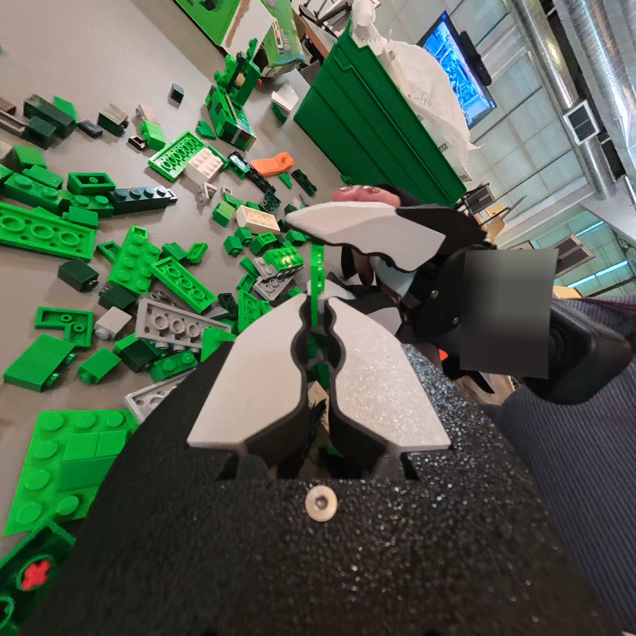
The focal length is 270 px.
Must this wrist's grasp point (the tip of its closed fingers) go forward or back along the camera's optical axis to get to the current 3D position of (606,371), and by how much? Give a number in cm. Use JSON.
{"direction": "back", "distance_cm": 2.2}

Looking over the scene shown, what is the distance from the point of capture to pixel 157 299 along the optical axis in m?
0.124

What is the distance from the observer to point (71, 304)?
4.25 inches

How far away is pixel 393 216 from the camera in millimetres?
137

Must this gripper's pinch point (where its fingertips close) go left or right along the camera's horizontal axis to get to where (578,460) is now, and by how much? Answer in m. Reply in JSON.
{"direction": "right", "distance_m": 0.210}

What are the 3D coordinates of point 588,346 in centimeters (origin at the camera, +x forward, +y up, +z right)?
(12.1, -1.3, 12.3)

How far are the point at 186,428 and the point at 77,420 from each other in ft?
0.178

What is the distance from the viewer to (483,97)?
438.9cm

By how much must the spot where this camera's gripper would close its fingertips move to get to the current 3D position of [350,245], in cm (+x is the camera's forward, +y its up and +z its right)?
(-0.6, 2.8, 1.7)

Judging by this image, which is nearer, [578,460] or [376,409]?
[376,409]

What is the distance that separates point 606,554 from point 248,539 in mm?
261

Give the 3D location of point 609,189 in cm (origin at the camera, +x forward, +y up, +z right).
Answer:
(464.0, 223.8, 506.6)

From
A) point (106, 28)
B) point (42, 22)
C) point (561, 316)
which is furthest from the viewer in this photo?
point (106, 28)

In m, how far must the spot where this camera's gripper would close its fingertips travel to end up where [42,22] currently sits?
0.245

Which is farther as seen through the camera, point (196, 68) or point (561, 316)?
point (196, 68)

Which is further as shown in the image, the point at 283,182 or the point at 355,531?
the point at 283,182

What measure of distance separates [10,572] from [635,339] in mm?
416

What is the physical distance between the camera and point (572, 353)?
0.126 meters

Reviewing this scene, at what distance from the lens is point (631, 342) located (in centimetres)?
25.0

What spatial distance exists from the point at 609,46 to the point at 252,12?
222.06 inches

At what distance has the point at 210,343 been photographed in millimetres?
125

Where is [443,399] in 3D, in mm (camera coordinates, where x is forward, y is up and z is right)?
(75, -23, 35)

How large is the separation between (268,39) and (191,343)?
0.424m

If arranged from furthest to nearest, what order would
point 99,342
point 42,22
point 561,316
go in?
point 42,22
point 561,316
point 99,342

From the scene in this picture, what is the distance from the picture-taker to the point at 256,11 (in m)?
0.303

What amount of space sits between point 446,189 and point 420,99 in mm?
133

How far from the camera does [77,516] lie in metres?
0.081
